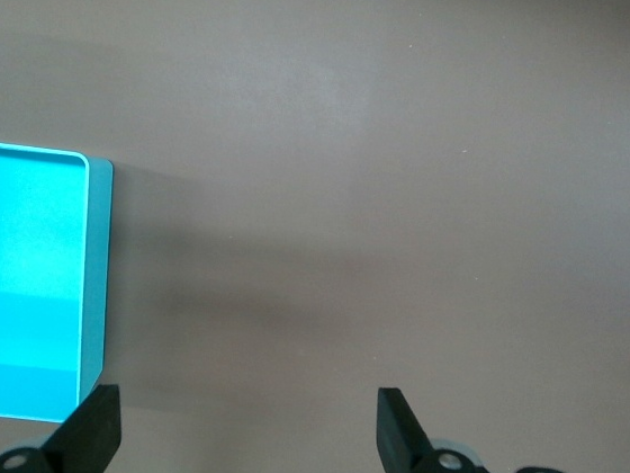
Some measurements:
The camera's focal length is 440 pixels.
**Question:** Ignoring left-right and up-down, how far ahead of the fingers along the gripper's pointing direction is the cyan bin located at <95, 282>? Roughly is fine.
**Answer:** 37 centimeters

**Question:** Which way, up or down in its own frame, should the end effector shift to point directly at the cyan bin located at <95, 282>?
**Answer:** down

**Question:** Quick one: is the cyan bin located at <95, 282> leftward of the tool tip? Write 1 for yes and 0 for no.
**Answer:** 1

